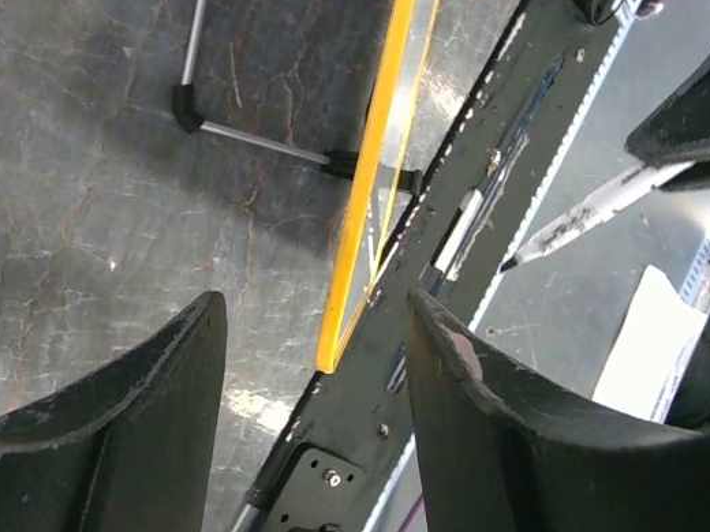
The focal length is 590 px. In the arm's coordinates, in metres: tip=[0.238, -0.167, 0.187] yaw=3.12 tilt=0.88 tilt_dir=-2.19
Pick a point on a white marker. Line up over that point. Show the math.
White marker: at (642, 179)
Going straight down, the gripper lands at: (112, 209)
Gap right in the image ≈ 0.102 m
Gap up in the image ≈ 0.027 m
Image right, in the arm's axes = (cos(yaw), sin(yaw)) = (cos(3.12), sin(3.12)) = (-1.000, 0.022)
Image up, in the arm's axes = (-sin(yaw), cos(yaw)) = (-0.022, -1.000)
Move = gap right · image right + gap up · image up = 0.102 · (-1.000, 0.022) + 0.027 · (-0.022, -1.000) = (-0.103, -0.025) m
Goal = tip + move = (0.238, -0.167) + (-0.103, -0.025) = (0.135, -0.192) m
Length of the move = √((-0.103)² + (-0.025)²) = 0.106 m
Lined up to begin with (within 0.02 m)? 0.106 ≥ 0.02, so no
